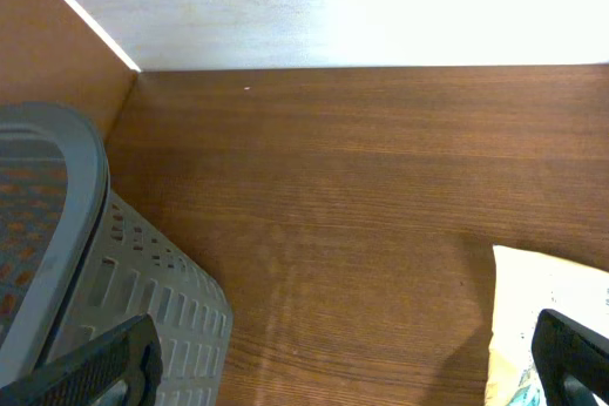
From the wrist camera view, how far is the grey perforated plastic basket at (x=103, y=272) from the fingertips?
Something like 18.3 cm.
